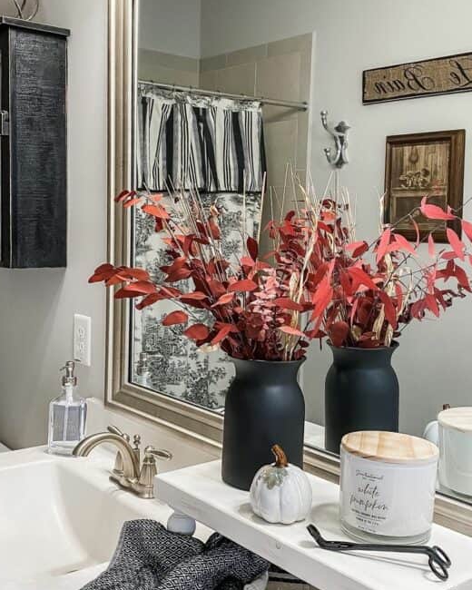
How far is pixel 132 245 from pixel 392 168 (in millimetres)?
709

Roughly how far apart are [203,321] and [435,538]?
684 millimetres

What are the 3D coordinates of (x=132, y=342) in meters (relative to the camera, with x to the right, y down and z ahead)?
(-0.23, 0.10, 1.67)

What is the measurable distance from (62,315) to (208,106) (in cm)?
73

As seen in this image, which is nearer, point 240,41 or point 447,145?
point 447,145

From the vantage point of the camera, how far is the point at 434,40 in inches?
41.4

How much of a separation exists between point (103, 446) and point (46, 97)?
843 millimetres

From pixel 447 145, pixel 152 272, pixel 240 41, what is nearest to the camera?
pixel 447 145

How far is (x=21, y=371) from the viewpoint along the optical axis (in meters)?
2.10

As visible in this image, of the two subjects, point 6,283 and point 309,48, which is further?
point 6,283

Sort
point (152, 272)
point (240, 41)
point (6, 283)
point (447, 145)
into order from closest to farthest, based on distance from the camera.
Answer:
point (447, 145) < point (240, 41) < point (152, 272) < point (6, 283)

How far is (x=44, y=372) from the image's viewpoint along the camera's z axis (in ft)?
6.54

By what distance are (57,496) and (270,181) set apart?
0.80m

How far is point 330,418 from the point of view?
1153mm

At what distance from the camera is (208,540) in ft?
3.58

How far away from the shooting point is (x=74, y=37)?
1791mm

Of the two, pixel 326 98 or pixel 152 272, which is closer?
pixel 326 98

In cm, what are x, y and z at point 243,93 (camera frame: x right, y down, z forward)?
(1, -36, 137)

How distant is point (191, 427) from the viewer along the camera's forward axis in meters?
1.49

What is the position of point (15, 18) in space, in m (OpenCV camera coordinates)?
(-0.55, -0.69, 1.87)

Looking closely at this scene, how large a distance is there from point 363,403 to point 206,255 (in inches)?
13.6

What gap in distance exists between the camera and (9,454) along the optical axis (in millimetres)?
1660

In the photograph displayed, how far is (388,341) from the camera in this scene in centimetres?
108
